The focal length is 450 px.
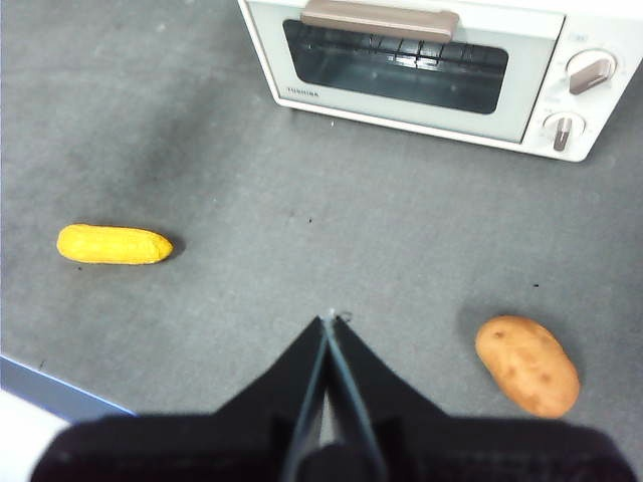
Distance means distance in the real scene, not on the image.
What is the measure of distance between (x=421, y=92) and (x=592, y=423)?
0.351 m

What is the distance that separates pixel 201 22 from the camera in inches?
27.51

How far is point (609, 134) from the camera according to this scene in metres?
0.519

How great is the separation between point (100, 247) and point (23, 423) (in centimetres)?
19.7

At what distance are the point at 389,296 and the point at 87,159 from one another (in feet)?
1.454

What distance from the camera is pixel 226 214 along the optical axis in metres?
0.544

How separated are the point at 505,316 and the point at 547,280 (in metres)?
0.079

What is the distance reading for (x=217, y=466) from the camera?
5.3 centimetres

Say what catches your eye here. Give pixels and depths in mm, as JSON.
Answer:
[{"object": "potato", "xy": [526, 364], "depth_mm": 374}]

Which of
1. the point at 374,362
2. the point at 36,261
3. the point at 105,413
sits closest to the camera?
the point at 374,362

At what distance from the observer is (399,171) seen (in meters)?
0.537

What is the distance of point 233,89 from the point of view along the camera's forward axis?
630 mm

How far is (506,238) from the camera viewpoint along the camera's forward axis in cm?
48.2

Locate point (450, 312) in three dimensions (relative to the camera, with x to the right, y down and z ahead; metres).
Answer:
(0.122, 0.074, 0.456)

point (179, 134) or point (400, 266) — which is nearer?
point (400, 266)

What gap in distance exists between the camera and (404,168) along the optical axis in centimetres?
53.7

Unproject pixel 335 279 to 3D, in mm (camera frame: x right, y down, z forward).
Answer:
(6, 44, 489)
